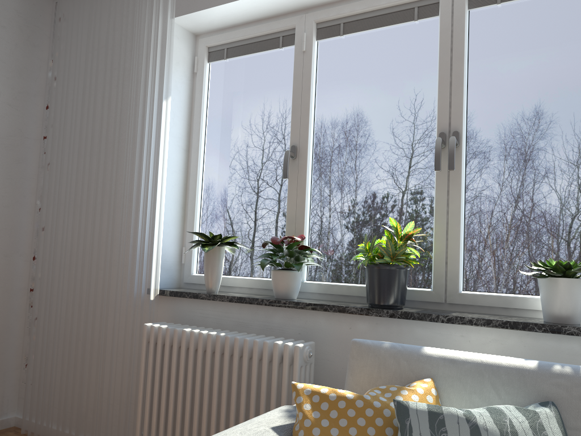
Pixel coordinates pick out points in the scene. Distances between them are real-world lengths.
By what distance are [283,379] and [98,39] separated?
2277 mm

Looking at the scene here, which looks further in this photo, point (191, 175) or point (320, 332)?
point (191, 175)

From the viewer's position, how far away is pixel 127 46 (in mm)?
2870

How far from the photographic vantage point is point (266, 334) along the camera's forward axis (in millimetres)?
2335

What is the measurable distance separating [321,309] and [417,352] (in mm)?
584

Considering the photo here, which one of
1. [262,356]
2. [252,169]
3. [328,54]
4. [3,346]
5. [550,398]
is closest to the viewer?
[550,398]

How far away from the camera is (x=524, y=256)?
6.74ft

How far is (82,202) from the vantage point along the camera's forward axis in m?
2.94

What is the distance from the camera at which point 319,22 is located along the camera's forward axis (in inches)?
103

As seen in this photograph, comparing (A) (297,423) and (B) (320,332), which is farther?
(B) (320,332)

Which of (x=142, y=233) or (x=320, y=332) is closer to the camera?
(x=320, y=332)

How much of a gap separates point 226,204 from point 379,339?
1217 millimetres

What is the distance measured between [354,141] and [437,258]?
71cm

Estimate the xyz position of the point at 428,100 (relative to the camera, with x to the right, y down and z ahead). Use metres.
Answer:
(0.64, -0.58, 2.31)

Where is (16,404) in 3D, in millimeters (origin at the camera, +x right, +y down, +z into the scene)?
(-1745, 1132, 3207)

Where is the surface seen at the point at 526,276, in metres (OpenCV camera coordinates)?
(0.96, 0.20, 2.04)

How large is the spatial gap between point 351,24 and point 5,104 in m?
2.18

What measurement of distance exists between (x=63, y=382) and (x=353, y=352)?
1.94 metres

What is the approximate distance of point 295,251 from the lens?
7.76 ft

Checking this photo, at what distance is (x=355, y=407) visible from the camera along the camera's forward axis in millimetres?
1441

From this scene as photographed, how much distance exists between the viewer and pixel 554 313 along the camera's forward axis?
179 cm

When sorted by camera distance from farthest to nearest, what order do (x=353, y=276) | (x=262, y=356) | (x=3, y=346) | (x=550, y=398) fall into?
(x=3, y=346), (x=353, y=276), (x=262, y=356), (x=550, y=398)

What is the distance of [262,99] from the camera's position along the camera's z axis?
9.14 ft
